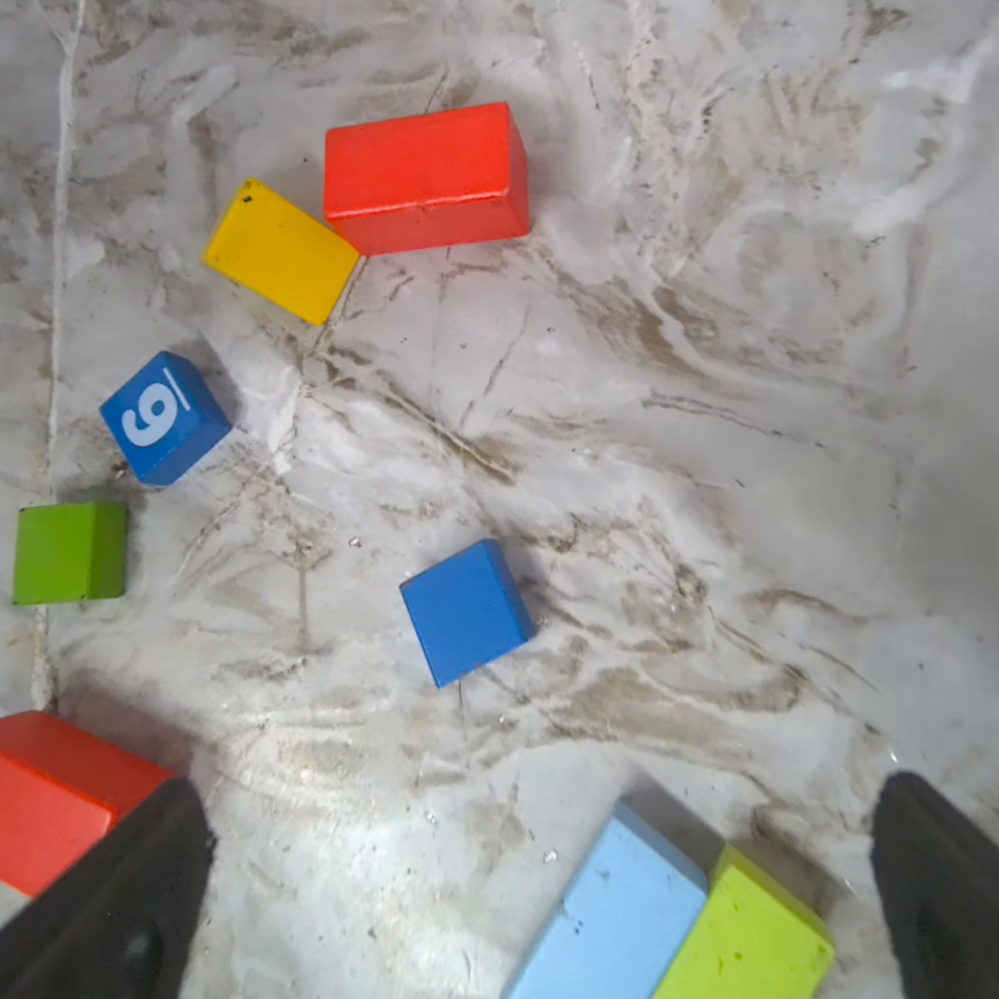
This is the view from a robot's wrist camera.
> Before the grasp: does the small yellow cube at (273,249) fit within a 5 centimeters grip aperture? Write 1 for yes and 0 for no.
1
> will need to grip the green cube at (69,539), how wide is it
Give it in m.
Edge to edge, the green cube at (69,539) spans 0.034 meters.
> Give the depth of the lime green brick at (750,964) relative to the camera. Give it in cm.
Seen from the camera, the lime green brick at (750,964) lies at a depth of 17.6 centimeters.
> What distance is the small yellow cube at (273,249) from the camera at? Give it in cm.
The distance between the lens and the small yellow cube at (273,249) is 23.3 centimeters.
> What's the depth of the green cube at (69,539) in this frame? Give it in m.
The depth of the green cube at (69,539) is 0.231 meters.
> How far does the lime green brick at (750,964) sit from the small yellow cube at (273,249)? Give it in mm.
A string stretched from the small yellow cube at (273,249) to the lime green brick at (750,964) would measure 234 millimeters.
